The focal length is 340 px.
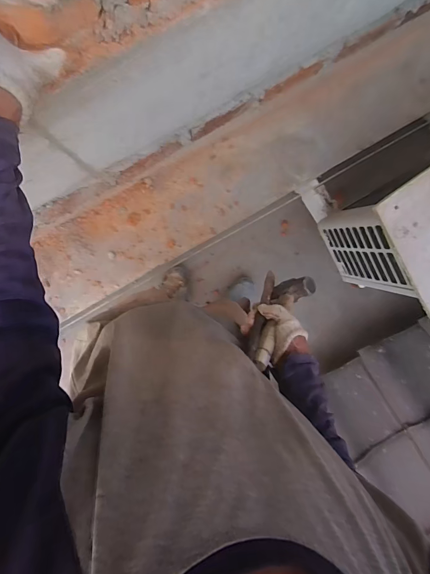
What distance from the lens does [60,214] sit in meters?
0.983

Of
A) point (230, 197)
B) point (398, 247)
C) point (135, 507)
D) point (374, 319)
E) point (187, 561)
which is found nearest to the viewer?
point (187, 561)

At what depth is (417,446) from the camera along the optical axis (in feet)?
3.765

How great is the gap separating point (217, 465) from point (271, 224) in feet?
4.240

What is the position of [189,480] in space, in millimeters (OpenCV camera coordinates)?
(-16, 124, 219)

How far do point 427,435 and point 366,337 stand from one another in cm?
50.0

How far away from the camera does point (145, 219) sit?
1.082 m

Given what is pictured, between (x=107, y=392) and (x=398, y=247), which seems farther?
(x=398, y=247)

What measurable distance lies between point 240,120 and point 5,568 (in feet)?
3.679

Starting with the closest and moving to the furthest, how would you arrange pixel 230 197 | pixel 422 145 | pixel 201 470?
1. pixel 201 470
2. pixel 230 197
3. pixel 422 145

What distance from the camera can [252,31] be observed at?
529mm

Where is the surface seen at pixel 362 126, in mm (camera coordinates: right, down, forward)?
(485, -528, 1117)

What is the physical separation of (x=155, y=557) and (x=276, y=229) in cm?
136.3

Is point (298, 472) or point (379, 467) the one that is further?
point (379, 467)

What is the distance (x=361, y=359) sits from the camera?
4.297ft

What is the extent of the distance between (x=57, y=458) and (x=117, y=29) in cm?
44.6

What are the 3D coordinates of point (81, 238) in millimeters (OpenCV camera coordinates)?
(-420, -153, 1065)

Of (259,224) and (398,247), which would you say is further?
(259,224)

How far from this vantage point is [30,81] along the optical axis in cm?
35.8

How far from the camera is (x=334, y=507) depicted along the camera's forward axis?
0.239m

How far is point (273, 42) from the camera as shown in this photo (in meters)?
0.624

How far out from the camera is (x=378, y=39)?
40.01 inches

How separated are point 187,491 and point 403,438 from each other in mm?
1227
